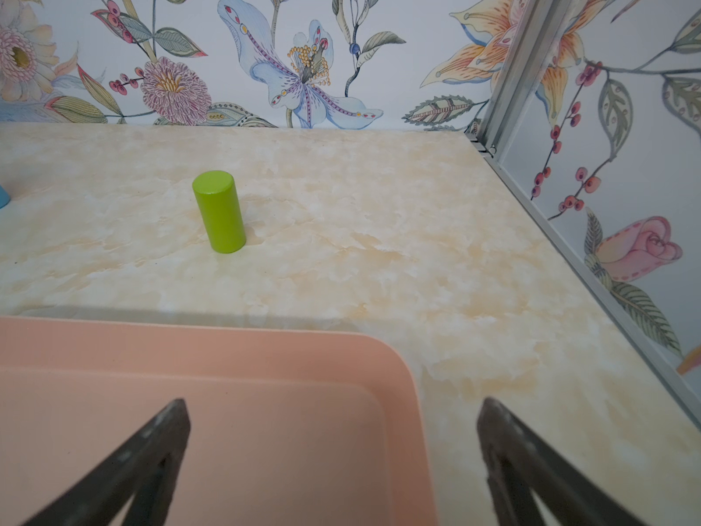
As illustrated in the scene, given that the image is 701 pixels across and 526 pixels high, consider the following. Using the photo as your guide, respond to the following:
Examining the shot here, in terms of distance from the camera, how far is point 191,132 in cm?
37.2

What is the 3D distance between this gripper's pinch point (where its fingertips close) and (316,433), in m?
0.077

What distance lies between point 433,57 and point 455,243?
0.885 ft

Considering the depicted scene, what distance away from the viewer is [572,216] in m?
0.357

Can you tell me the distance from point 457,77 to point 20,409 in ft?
1.738

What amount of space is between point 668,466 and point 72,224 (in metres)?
0.447

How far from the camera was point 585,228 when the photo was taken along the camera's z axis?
1.122 ft

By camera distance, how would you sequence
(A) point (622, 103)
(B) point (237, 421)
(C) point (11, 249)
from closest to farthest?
(B) point (237, 421)
(C) point (11, 249)
(A) point (622, 103)

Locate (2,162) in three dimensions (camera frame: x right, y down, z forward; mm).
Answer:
(-384, -102, 295)

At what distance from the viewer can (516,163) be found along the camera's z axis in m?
0.442

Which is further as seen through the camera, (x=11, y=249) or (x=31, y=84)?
(x=31, y=84)

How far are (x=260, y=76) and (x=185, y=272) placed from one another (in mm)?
292

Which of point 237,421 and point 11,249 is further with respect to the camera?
point 11,249

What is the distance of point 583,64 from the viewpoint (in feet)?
1.093

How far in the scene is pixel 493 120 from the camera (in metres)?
0.446

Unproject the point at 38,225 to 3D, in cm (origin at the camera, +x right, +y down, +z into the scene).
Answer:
(-27.6, -3.1, 24.2)

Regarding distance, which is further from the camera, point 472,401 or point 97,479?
point 472,401

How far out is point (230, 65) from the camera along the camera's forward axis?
37.1 cm

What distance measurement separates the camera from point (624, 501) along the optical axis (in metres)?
0.160

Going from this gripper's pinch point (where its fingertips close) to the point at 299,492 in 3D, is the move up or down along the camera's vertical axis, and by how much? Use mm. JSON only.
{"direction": "down", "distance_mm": 56}

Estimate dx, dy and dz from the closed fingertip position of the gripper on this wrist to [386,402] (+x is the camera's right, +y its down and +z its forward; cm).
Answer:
(2.5, 2.5, 7.2)

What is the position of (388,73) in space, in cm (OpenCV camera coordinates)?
(5.2, -24.5, 40.4)

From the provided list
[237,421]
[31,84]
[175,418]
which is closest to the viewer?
[175,418]

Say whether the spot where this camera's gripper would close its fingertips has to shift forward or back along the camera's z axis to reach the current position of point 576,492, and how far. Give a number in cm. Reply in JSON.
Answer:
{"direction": "back", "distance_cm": 2.5}

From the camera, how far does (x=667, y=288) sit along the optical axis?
270mm

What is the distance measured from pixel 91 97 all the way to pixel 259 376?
1.486 ft

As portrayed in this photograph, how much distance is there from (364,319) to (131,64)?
1.404ft
